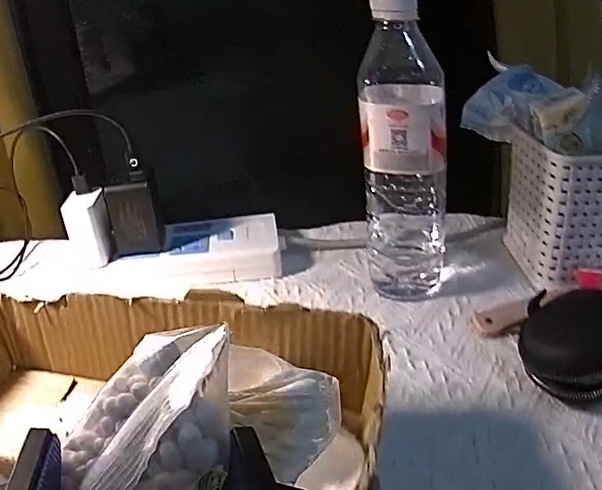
Prompt: How distant is the spot at pixel (402, 174) from the spot at pixel (118, 255)?
A) 25 centimetres B) 47 centimetres
Response: A)

Prompt: Work out how far the spot at pixel (118, 255) is from the camera's viewpoint.
A) 45 centimetres B) 21 centimetres
Response: A)

Prompt: Could you work out the distance between the spot at pixel (111, 319) and the spot at pixel (172, 433)?
A) 24 centimetres B) 13 centimetres
Response: A)

Prompt: What's the camera depth reading for the spot at pixel (111, 319)?
A) 23 centimetres B) 32 centimetres
Response: B)

Prompt: i need the depth for the spot at pixel (570, 484)
A) 26 centimetres B) 16 centimetres
Response: A)

